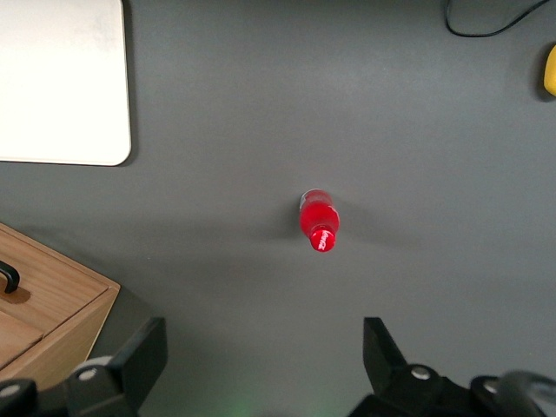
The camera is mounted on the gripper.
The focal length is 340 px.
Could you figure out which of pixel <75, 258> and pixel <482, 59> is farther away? Pixel <75, 258> lies farther out.
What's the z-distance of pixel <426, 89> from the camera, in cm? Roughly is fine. It's roughly 51cm from the lens.
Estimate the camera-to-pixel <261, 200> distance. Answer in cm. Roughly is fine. Depth: 55cm.
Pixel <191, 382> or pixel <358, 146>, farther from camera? The farther one is pixel <191, 382>.
